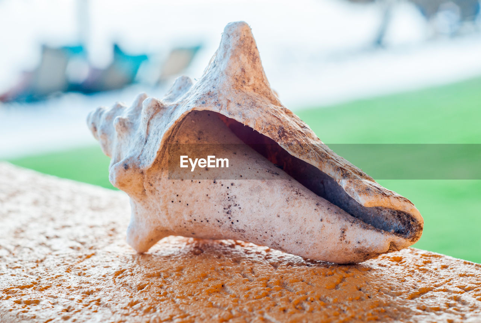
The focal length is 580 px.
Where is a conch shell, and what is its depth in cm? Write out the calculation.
Position in the image: (239, 204)
Opposite edges: (94, 110), (417, 237)
Apparent size = √((417 − 94)² + (237 − 110)²) = 347 px
True size ≈ 17.0 cm
Depth = focal length × true size ÷ apparent size = 580 × 17.0 ÷ 347 = 28.4 cm
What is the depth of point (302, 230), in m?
0.27
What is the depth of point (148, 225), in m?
0.30
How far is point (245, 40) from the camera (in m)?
0.29
